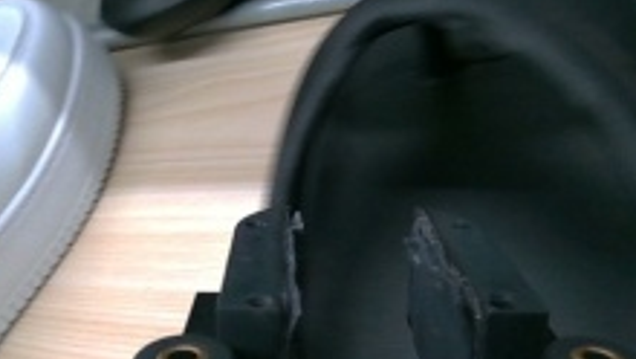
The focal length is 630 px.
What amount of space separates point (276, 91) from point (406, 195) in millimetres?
96

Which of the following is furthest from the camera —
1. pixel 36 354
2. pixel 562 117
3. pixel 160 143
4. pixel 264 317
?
pixel 160 143

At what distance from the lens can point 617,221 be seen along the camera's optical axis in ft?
0.510

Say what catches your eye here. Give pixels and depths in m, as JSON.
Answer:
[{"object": "black slipper", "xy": [524, 88], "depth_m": 0.193}]

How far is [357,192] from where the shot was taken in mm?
193

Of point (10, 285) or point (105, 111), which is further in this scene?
point (105, 111)

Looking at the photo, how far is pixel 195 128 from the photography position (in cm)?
26.7

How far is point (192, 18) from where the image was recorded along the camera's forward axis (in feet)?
0.936

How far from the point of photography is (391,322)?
0.543 ft

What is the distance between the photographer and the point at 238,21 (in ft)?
0.985

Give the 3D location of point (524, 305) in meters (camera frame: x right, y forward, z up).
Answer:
(0.024, 0.074, -0.015)

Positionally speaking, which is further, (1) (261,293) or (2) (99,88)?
(2) (99,88)

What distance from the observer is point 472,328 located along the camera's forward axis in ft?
0.251

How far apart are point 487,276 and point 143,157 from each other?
0.691 ft

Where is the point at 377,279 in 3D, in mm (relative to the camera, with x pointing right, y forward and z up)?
(16, 174, -28)

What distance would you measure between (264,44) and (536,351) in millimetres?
235

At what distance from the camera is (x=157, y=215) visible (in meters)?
0.240
